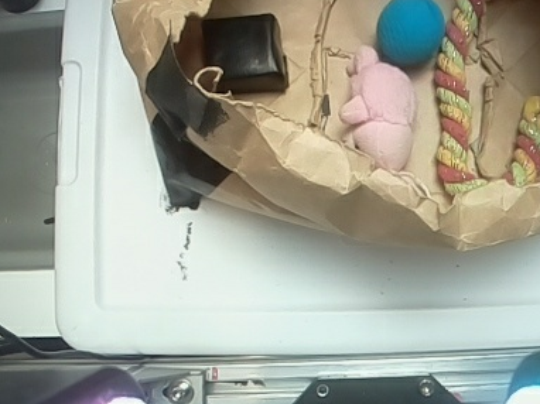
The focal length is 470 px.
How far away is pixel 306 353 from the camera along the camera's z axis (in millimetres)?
283

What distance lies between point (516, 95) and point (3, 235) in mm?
359

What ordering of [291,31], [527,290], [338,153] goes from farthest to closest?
[291,31] → [527,290] → [338,153]

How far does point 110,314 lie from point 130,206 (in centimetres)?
7.0

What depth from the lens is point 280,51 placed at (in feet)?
0.981

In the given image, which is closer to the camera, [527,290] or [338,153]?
[338,153]

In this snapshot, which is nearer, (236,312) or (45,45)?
(236,312)

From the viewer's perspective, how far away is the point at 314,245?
11.51 inches

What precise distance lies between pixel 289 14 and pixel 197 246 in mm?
165

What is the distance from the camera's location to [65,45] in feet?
1.095

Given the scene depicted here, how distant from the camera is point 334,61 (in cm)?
30.9

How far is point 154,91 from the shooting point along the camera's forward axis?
198 millimetres

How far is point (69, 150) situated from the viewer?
0.322m

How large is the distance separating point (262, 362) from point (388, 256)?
0.337 ft

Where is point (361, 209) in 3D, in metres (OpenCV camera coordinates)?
(0.036, 0.003, 0.184)

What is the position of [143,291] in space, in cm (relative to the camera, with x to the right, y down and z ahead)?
(-8.1, 5.7, 30.2)

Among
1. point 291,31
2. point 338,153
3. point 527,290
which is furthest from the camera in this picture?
point 291,31

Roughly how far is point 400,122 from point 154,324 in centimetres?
19.5

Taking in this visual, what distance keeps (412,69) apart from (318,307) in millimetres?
166

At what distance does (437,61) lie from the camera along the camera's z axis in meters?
0.298

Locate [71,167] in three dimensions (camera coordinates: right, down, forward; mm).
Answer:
(-132, -23, 320)

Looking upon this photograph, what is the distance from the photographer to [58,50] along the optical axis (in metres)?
0.345
